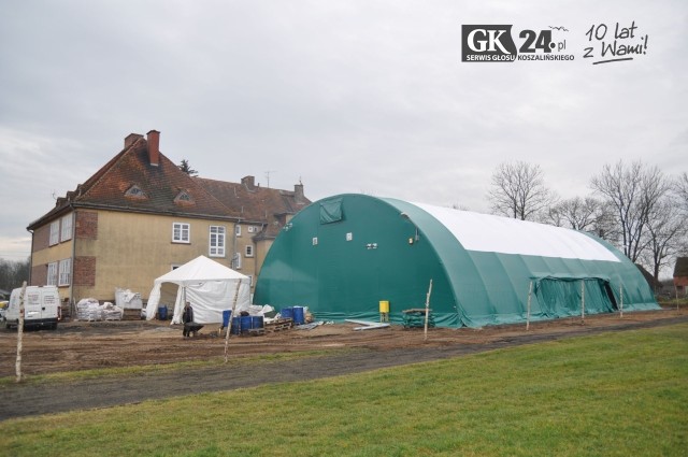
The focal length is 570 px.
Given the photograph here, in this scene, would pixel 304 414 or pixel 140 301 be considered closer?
pixel 304 414

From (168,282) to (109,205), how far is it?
805 cm

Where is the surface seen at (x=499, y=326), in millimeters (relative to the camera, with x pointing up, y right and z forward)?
(-4072, 6466, 23734)

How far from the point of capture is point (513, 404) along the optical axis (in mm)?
7930

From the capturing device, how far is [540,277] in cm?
2833

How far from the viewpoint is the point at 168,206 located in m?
39.5

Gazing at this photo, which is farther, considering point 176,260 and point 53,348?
point 176,260

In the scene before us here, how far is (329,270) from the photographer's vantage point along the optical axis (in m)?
29.8

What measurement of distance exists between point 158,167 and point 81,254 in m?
9.43

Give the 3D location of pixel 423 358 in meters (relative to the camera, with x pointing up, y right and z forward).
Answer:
(-3.15, 1.92, 13.83)

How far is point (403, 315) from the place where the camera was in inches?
932

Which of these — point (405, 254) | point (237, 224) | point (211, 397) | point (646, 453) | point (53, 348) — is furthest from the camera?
point (237, 224)

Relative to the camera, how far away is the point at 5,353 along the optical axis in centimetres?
1714

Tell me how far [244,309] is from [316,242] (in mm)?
5364

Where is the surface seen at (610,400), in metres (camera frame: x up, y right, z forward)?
(-2.39, 3.69, 7.91)

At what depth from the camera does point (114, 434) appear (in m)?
6.93

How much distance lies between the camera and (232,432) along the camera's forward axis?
6934mm

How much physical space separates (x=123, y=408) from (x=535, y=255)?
994 inches

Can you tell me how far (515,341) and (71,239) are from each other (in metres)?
29.1

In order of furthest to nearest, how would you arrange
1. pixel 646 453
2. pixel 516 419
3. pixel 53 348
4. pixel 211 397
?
1. pixel 53 348
2. pixel 211 397
3. pixel 516 419
4. pixel 646 453

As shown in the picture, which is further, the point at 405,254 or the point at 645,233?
the point at 645,233

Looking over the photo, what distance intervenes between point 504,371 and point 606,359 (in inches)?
103

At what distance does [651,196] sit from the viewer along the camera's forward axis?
212 feet
